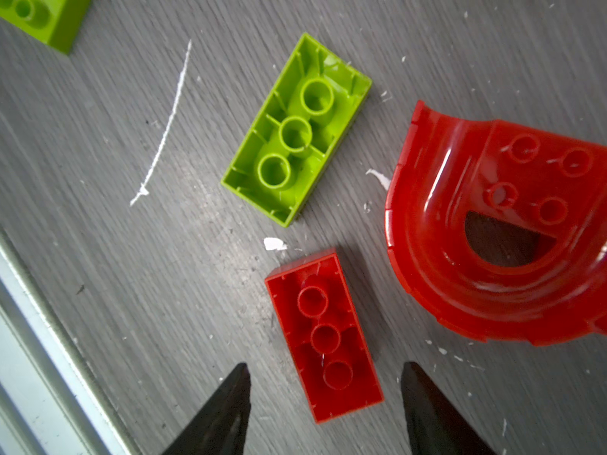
Tell me if the tool tip is pointed at the red arch at (512, 236) with no more than 0.04 meters of miss. Write 1 for yes and 0 for no.
0

What's the along-axis gap between the gripper tips and the green brick at (294, 129)? (in m) Leave out the unit.
0.048

How far sideways must you move the gripper to be aligned with the green brick at (294, 129)? (in m)
0.017 to the left

Going by the picture from the wrist, should the gripper shift up or shift down to point at the green brick at (294, 129)?
up

From this vantage point, how far off is the red arch at (512, 236)? (in m) Leave out the unit.
0.123

How far must you still advance to be level with the upturned red brick at (327, 342)? (in m) Leave out the unit.
0.014

